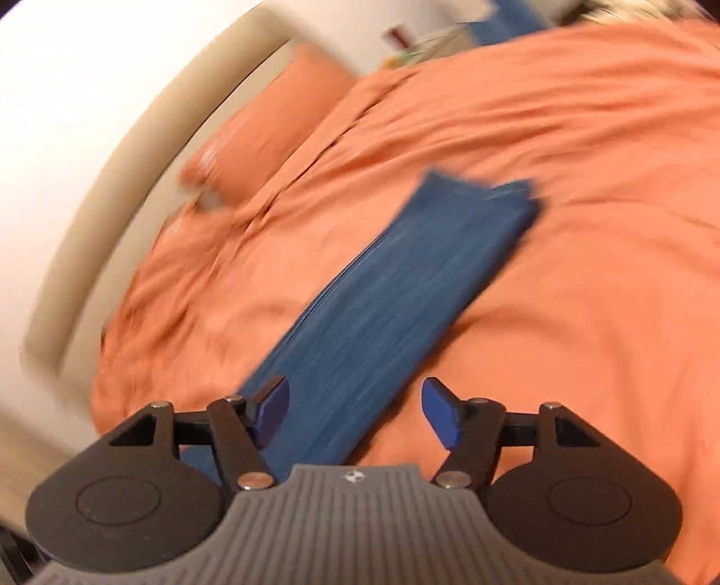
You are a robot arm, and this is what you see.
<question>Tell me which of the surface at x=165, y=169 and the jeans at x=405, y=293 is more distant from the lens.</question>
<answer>the surface at x=165, y=169</answer>
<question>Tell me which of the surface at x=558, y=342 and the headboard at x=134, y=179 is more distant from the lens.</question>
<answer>the headboard at x=134, y=179</answer>
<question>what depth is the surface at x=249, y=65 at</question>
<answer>103.9 cm</answer>
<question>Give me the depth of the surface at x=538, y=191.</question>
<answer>25.5 cm</answer>
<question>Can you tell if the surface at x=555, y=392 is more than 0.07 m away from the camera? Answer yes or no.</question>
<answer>yes</answer>
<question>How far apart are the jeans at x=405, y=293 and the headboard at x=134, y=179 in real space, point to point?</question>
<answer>122.1 cm</answer>
